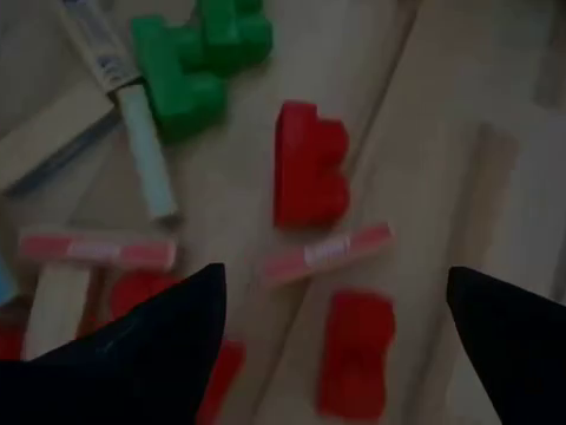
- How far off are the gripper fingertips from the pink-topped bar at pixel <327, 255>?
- 4.5 in
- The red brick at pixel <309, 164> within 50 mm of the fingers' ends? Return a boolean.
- false
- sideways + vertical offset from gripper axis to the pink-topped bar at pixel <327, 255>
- right 0.1 in, down 1.8 in
